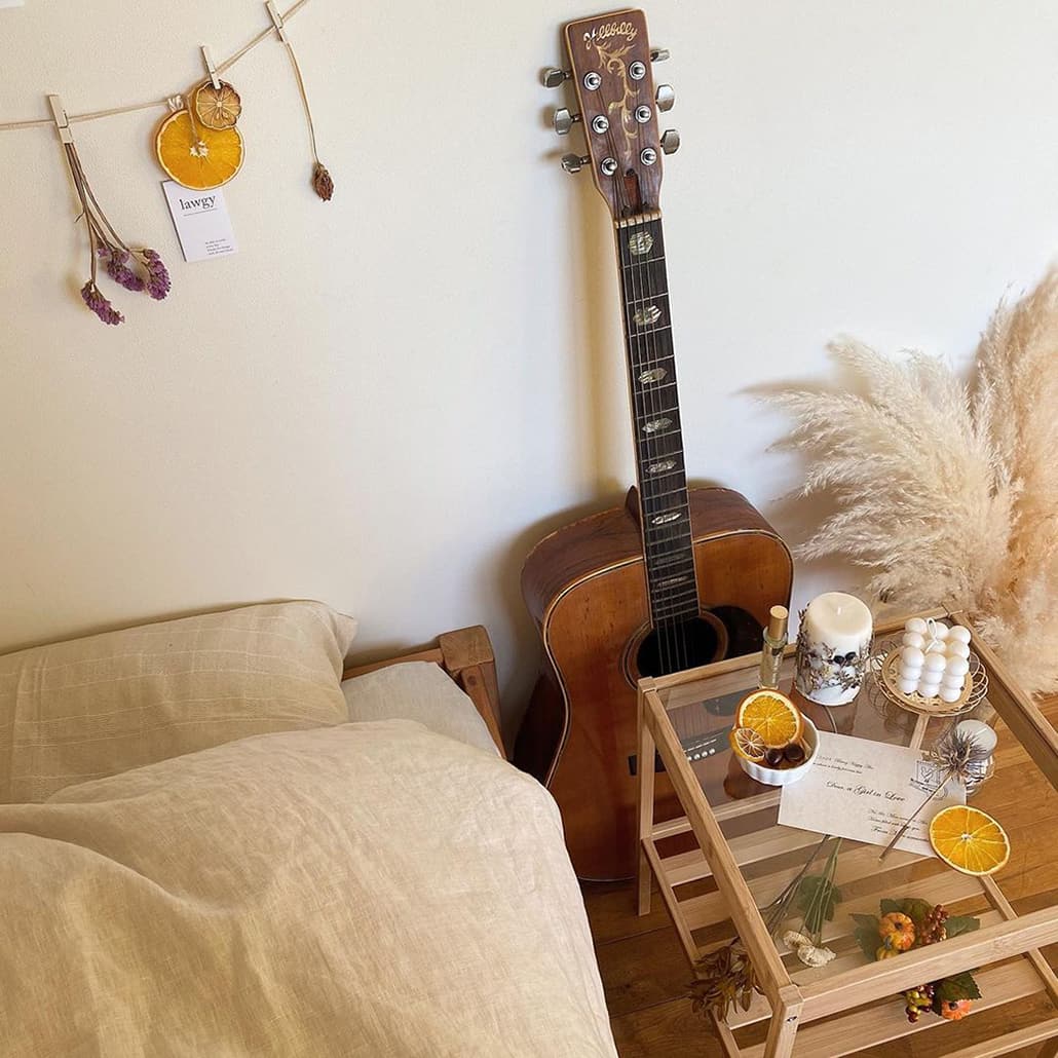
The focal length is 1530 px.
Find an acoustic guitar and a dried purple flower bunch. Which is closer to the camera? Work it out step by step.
Acoustic guitar: pixel (660, 531), depth ≈ 162.2 cm
Dried purple flower bunch: pixel (112, 253), depth ≈ 140.2 cm
Depths: 140.2 < 162.2
Closer to the camera: dried purple flower bunch
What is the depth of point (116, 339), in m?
1.474
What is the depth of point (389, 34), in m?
1.358
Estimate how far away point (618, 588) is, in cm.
164.7
